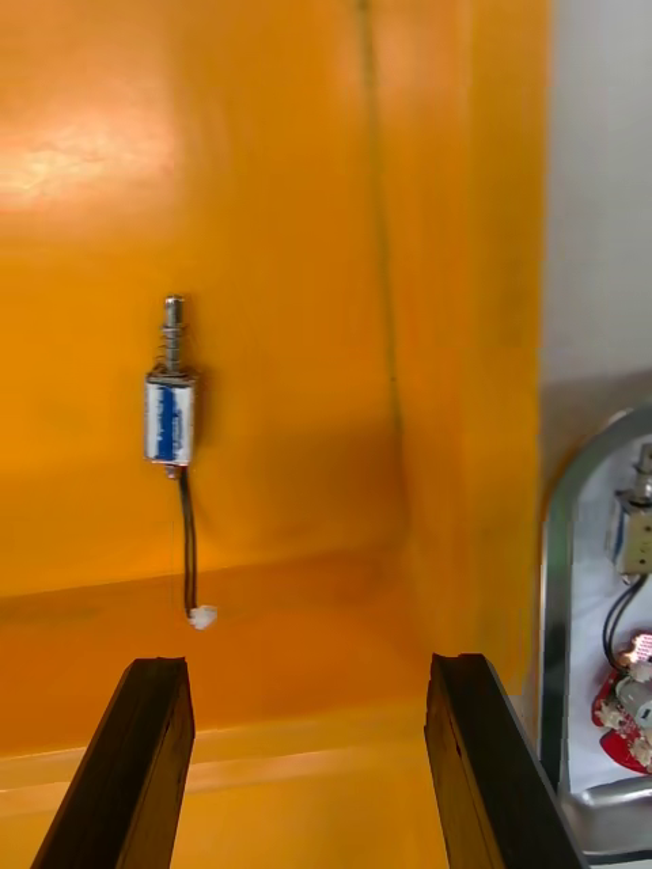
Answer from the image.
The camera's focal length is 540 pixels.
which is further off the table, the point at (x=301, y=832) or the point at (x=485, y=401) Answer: the point at (x=485, y=401)
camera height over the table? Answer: about 17.0 cm
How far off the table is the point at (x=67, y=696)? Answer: about 4.7 cm
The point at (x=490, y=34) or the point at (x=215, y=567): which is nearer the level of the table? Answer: the point at (x=215, y=567)
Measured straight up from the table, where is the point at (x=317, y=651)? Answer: about 4.3 cm
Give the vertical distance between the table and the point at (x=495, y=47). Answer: about 6.7 cm
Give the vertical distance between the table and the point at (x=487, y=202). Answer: about 6.7 cm
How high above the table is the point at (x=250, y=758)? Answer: about 6.6 cm
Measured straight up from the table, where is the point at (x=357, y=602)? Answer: about 2.5 cm
